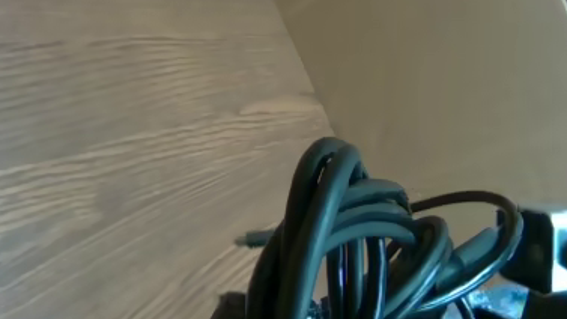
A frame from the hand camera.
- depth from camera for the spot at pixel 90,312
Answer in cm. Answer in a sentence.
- Looking through the camera, the spot at pixel 90,312 is about 43.7 centimeters away.
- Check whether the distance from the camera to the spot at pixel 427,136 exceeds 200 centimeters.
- No
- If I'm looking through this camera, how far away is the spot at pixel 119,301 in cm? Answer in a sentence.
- The spot at pixel 119,301 lies at roughly 46.2 centimeters from the camera.
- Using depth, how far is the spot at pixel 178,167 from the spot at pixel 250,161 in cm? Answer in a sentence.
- Going straight from the spot at pixel 178,167 to the spot at pixel 250,161 covers 14.0 centimeters.
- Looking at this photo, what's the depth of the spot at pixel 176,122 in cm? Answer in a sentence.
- The spot at pixel 176,122 has a depth from the camera of 60.5 centimeters.
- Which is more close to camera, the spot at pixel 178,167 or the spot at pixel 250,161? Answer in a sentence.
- Between the spot at pixel 178,167 and the spot at pixel 250,161, the one that comes first in depth is the spot at pixel 178,167.
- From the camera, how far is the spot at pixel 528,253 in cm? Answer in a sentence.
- The spot at pixel 528,253 appears at a camera distance of 25.0 centimeters.
